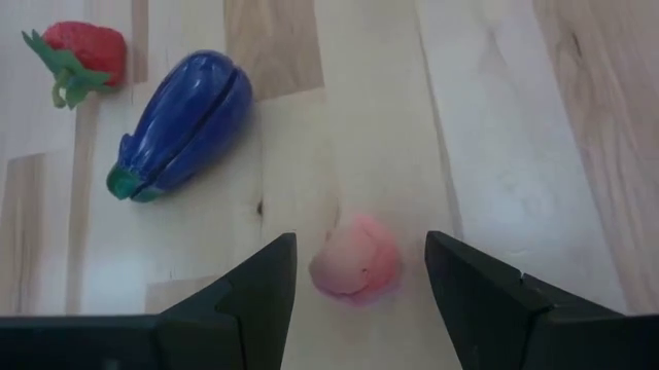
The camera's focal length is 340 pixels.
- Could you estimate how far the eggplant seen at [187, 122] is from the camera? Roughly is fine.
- 13 centimetres.
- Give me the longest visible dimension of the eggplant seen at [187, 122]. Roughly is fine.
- 7 centimetres.
